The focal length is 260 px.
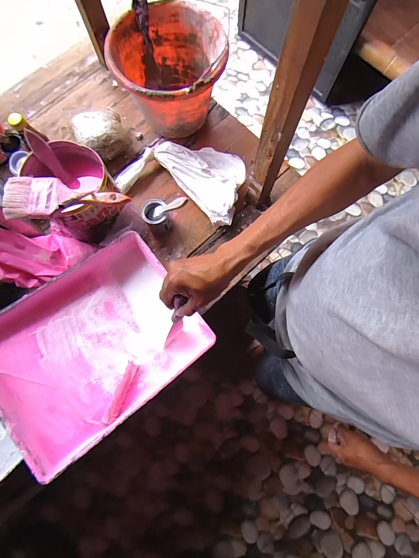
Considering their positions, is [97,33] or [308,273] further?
[97,33]

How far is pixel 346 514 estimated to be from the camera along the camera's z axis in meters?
1.122

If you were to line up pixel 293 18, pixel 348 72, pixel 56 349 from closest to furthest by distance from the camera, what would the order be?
pixel 293 18 → pixel 56 349 → pixel 348 72

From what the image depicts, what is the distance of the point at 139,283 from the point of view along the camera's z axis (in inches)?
21.86

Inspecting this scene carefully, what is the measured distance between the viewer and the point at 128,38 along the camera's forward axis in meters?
0.569

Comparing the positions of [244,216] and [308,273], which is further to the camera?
[244,216]

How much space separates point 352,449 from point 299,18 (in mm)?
636

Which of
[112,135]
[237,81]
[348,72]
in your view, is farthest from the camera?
[237,81]

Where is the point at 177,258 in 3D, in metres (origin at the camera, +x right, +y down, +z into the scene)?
(-0.073, -0.048, 0.594)

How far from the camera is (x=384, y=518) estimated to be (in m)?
1.114

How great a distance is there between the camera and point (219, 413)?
47.70 inches

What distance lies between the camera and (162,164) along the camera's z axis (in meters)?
0.614

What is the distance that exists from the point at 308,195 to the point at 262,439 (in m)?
1.195

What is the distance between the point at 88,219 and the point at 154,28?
47.2cm

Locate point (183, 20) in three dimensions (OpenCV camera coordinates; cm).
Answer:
(-5.6, -56.1, 56.3)

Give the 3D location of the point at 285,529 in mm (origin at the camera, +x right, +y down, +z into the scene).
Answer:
(327, 1081, 1116)

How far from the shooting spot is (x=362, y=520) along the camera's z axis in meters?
1.123

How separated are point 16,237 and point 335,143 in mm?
1671

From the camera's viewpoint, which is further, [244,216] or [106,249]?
[244,216]

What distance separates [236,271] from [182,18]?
596 millimetres

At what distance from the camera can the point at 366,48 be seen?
4.116 ft

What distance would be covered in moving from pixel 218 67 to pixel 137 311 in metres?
0.511

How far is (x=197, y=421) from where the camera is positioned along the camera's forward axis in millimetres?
1202
